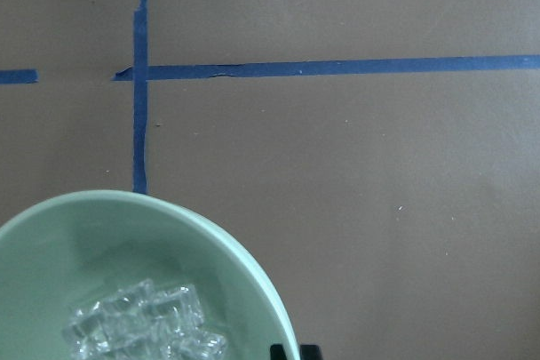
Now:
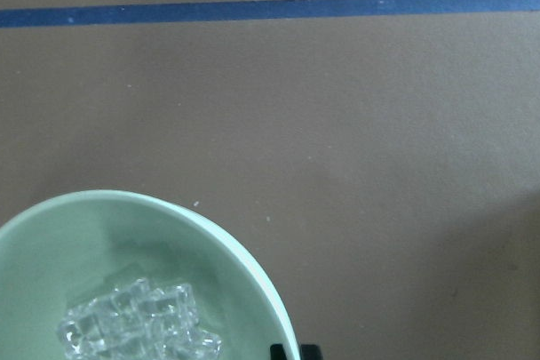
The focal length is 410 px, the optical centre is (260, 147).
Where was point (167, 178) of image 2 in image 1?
[378, 190]
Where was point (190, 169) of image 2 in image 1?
[394, 183]
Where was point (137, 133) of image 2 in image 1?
[354, 157]
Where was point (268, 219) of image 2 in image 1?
[452, 219]
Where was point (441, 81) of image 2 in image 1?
out of view
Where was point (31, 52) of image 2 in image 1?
[272, 97]
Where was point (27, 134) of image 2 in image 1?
[272, 158]
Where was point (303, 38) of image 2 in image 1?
[471, 86]
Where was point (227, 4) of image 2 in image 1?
[415, 61]
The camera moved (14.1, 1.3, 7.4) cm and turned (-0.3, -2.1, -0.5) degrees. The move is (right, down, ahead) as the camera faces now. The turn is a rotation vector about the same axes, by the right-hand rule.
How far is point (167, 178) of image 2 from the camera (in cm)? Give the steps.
In image 1: (378, 190)
Lens distortion: small
Without the rotation = (378, 190) rotated by (0.3, 2.1, 0.5) degrees = (394, 189)
Parallax in x = 394 − 167 = 227 px
Pixels from centre = 394 − 260 = 134 px
Depth = (focal length × move right − pixels from centre × move ahead) / parallax = (410 × 14.1 − 134 × 7.4) / 227 = (5781 − 991.6) / 227 = 4789.4 / 227 = 21.1 cm
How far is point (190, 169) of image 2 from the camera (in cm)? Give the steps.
In image 1: (394, 183)
Lens distortion: small
Without the rotation = (394, 183) rotated by (0.3, 2.1, 0.5) degrees = (410, 183)
Parallax in x = 410 − 190 = 220 px
Pixels from centre = 410 − 260 = 150 px
Depth = (focal length × move right − pixels from centre × move ahead) / parallax = (410 × 14.1 − 150 × 7.4) / 220 = (5781 − 1110) / 220 = 4671 / 220 = 21.2 cm
